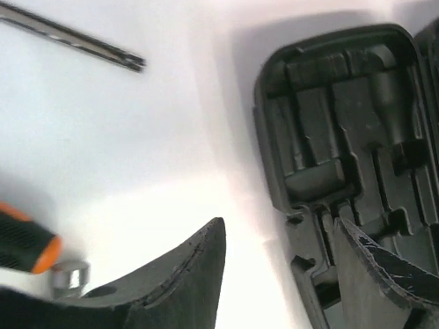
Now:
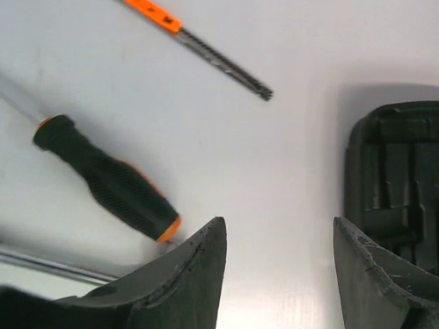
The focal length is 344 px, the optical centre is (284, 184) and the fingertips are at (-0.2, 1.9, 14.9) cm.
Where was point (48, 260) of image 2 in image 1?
out of view
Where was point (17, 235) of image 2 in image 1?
out of view
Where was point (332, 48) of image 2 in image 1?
out of view
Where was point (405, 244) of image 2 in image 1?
[343, 200]
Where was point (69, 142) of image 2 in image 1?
out of view
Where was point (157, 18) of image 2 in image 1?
out of view
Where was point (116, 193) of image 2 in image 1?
out of view
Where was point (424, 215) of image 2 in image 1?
[358, 163]
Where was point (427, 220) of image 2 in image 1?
[362, 168]
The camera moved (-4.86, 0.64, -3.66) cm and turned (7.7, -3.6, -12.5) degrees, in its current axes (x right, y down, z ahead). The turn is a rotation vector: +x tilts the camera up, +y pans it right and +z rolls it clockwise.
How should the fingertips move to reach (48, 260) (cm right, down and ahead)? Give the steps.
Same point in image 1: out of view, so can't triangulate
Depth by eye ~ 20.7 cm
Right of the camera ~ -14.4 cm
Down from the camera ~ 4.6 cm
Offset = (right, down, depth) - fingertips = (-14.4, 4.6, 20.7) - (-0.2, 1.9, 14.9) = (-14.2, 2.7, 5.8) cm
Between the fingers? no
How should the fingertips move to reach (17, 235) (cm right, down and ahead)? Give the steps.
Same point in image 1: out of view, so can't triangulate
Depth by eye ~ 20.4 cm
Right of the camera ~ -16.1 cm
Down from the camera ~ 3.1 cm
Offset = (right, down, depth) - fingertips = (-16.1, 3.1, 20.4) - (-0.2, 1.9, 14.9) = (-15.9, 1.2, 5.5) cm
Between the fingers? no
